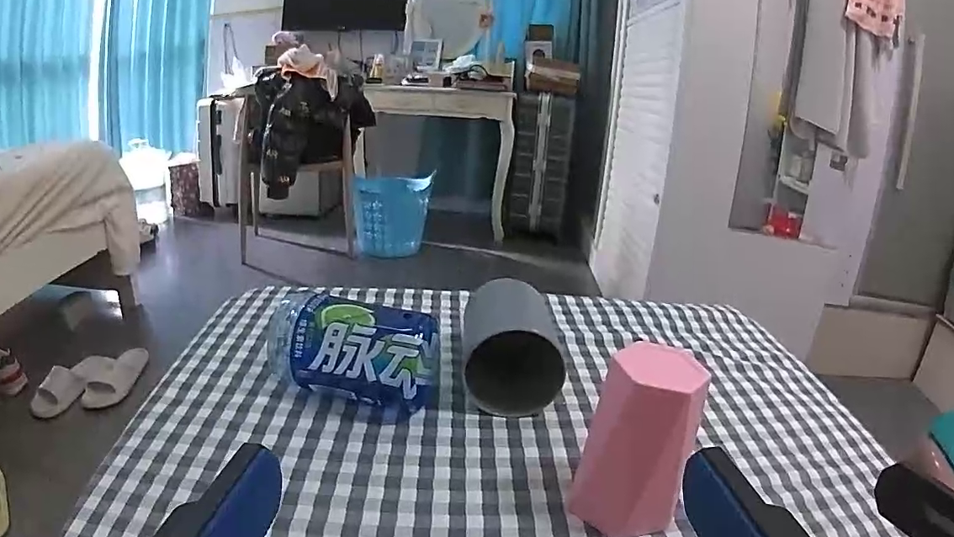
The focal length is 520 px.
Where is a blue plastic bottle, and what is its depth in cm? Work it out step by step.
Location: (375, 354)
Endpoints: (345, 396), (364, 303)
Size in the image = √((364 - 345)² + (396 - 303)²) = 95 px
Physical size ≈ 6.4 cm
Depth = focal length · physical size / size in the image = 520 · 6.4 / 95 = 35.0 cm
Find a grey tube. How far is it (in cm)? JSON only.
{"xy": [501, 320], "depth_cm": 34.9}
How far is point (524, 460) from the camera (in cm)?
31.7
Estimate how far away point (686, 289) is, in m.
1.33
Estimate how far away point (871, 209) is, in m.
1.24
